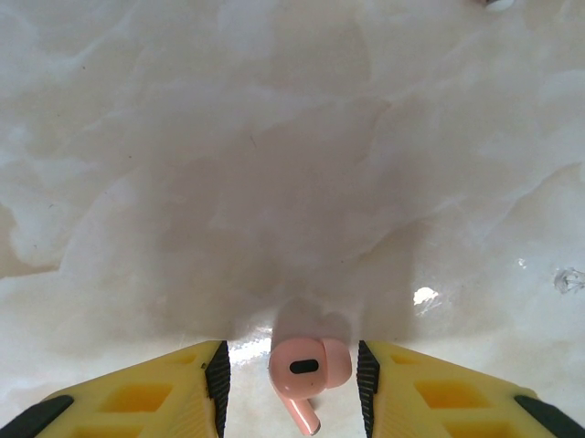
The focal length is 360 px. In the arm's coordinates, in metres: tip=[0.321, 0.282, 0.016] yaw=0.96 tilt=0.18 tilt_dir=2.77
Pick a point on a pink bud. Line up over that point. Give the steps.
Pink bud: at (309, 365)
Where the gripper would land: (295, 358)
Gap right in the picture ≈ 0.004 m
Gap up in the picture ≈ 0.000 m
Picture right, in the arm's axes = (cos(yaw), sin(yaw)) = (cos(0.96), sin(0.96)) = (0.574, 0.819)
Picture up, in the arm's axes = (-sin(yaw), cos(yaw)) = (-0.819, 0.574)
Move = gap right × picture right + gap up × picture up = 0.004 × (0.574, 0.819) + 0.000 × (-0.819, 0.574) = (0.002, 0.003) m
Target = tip + move = (0.321, 0.282) + (0.002, 0.003) = (0.323, 0.285) m
Distance to move = √(0.002² + 0.003²) = 0.004 m
Lined up before the move (within 0.02 m)? 0.004 < 0.02, so yes
